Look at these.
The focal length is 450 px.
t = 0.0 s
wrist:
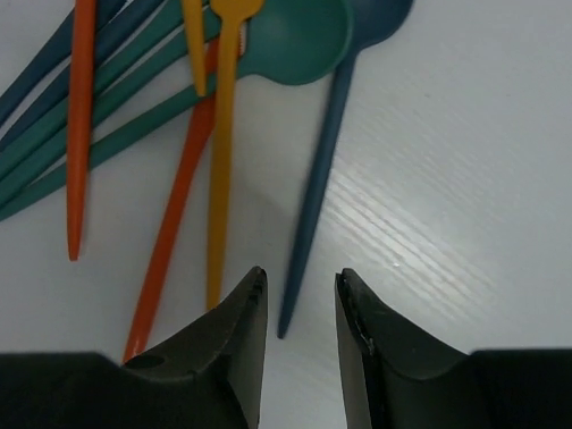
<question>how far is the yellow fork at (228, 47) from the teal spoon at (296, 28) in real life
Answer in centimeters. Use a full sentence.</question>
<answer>The yellow fork at (228, 47) lies at a distance from the teal spoon at (296, 28) of about 2.8 centimeters.</answer>
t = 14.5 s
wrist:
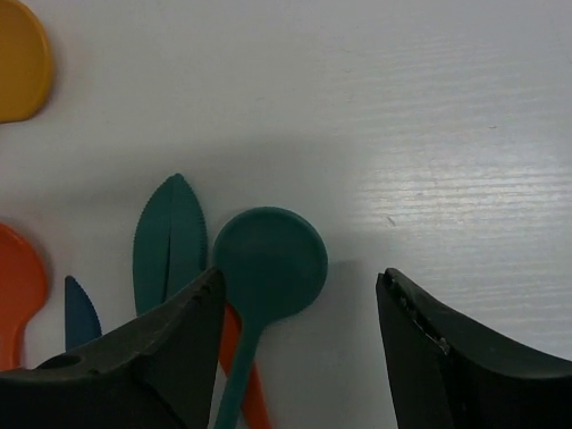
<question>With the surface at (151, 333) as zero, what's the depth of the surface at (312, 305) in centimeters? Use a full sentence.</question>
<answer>The additional distance from the camera to the surface at (312, 305), beyond the surface at (151, 333), is 7.5 centimeters.</answer>
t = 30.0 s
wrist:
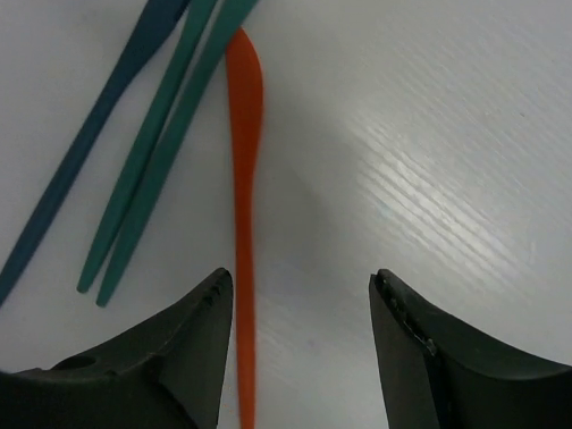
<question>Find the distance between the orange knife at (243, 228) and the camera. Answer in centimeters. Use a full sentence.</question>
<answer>Along the camera's viewing axis, the orange knife at (243, 228) is 18.7 centimeters out.</answer>
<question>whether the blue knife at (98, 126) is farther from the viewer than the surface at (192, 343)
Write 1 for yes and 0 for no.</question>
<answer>1</answer>
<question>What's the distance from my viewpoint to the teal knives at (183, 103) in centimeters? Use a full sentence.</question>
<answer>The distance from the camera to the teal knives at (183, 103) is 17.7 centimeters.</answer>
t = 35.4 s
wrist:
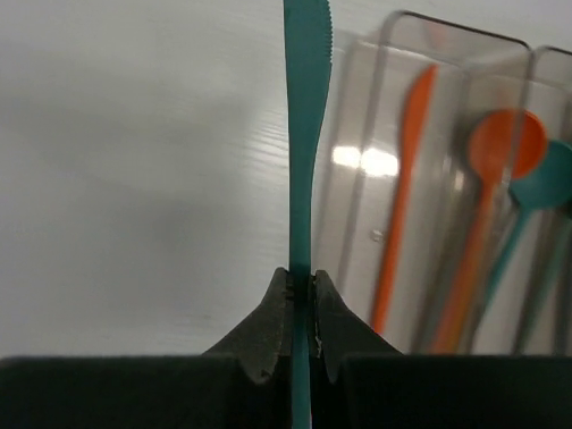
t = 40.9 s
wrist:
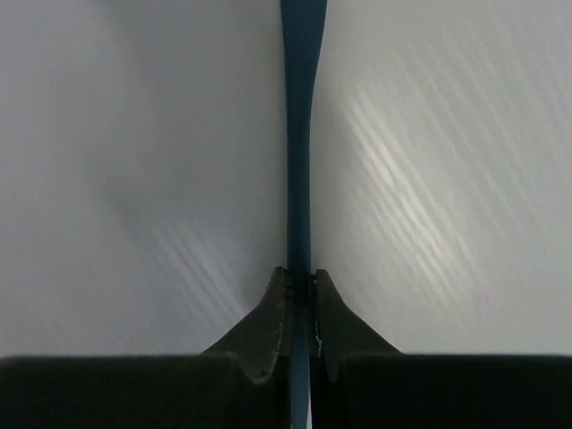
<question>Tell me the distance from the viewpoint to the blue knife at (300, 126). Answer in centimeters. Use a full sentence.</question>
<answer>The blue knife at (300, 126) is at a depth of 13.3 centimeters.</answer>
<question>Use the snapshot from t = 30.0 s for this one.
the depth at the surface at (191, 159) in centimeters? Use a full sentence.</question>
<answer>By my estimate, the surface at (191, 159) is 18.3 centimeters from the camera.</answer>
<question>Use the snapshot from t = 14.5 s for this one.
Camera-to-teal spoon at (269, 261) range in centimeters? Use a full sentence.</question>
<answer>In camera coordinates, the teal spoon at (269, 261) has a depth of 16.0 centimeters.</answer>
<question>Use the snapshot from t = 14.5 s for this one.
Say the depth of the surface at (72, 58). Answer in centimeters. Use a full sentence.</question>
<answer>Looking through the camera, the surface at (72, 58) is about 17.1 centimeters away.</answer>
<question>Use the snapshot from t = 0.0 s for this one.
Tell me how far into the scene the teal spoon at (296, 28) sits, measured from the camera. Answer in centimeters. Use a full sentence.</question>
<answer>Seen from the camera, the teal spoon at (296, 28) lies at a depth of 17.8 centimeters.</answer>
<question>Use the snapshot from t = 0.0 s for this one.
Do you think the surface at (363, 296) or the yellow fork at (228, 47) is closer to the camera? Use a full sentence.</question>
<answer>In the depth comparison of the surface at (363, 296) and the yellow fork at (228, 47), the closer one is the surface at (363, 296).</answer>
